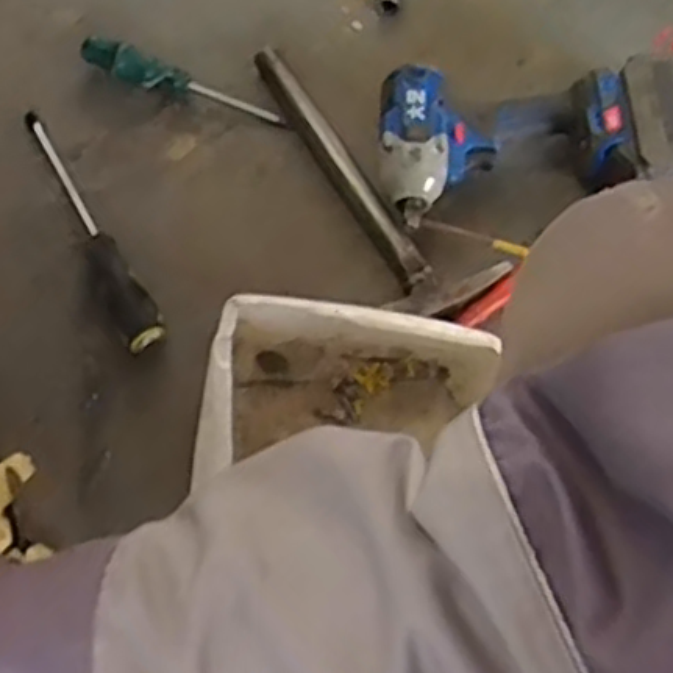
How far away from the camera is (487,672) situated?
0.911ft

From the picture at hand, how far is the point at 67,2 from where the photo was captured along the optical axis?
0.841 m

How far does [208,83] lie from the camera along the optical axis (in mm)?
815

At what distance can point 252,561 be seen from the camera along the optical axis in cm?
30.4

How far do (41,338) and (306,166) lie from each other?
252mm

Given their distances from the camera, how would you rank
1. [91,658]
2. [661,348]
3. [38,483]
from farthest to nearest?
[38,483], [91,658], [661,348]

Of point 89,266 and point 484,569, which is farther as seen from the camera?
point 89,266

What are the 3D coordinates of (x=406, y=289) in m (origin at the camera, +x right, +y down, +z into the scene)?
(0.054, -0.037, 0.738)

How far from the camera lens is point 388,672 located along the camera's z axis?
10.94 inches

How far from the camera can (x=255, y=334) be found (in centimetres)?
69.1

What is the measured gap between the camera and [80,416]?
69.9 cm

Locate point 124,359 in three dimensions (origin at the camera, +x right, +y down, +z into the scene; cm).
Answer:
(-15.9, 1.7, 70.9)

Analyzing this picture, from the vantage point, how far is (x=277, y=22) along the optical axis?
84.5cm

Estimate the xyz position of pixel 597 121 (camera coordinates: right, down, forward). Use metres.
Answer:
(0.204, -0.169, 0.737)

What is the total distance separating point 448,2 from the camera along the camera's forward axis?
85.5 centimetres

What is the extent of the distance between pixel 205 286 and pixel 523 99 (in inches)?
12.67

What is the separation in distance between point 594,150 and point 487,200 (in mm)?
91

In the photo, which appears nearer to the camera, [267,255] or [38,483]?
[38,483]

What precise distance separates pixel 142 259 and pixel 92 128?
14.1cm

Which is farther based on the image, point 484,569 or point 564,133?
point 564,133

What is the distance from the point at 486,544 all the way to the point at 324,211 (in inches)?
20.21

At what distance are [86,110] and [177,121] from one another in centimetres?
8.0

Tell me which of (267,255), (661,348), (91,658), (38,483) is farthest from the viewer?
(267,255)
